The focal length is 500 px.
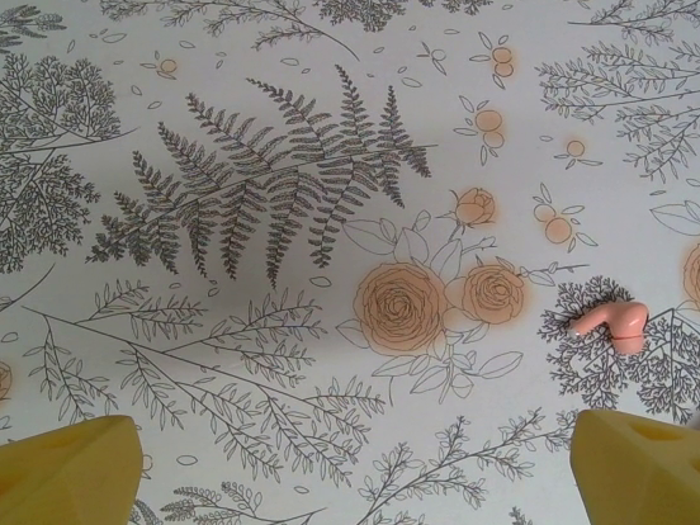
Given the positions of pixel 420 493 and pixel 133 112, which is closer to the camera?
pixel 420 493

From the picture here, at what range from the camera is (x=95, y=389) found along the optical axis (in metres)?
0.204

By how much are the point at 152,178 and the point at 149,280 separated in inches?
1.88

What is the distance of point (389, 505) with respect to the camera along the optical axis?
0.197 metres

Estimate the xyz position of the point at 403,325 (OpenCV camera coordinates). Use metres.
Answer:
(0.023, 0.027, 0.213)

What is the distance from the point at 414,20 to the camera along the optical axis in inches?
9.69

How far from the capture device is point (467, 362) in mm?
210

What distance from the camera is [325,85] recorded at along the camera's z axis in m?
0.237

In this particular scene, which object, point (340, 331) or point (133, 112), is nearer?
point (340, 331)

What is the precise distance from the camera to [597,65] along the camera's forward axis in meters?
0.243

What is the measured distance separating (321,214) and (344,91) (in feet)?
0.207

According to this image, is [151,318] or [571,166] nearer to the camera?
[151,318]

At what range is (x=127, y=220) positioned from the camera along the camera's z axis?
220 mm

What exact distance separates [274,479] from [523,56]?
22.7 cm

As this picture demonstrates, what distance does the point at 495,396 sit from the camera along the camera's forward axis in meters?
0.207

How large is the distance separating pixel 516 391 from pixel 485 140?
11.5 cm

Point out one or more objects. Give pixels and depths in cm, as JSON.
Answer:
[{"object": "pinkish earbud", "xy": [611, 320], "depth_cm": 20.6}]

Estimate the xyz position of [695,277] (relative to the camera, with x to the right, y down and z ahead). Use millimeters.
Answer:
(155, 7, 221)
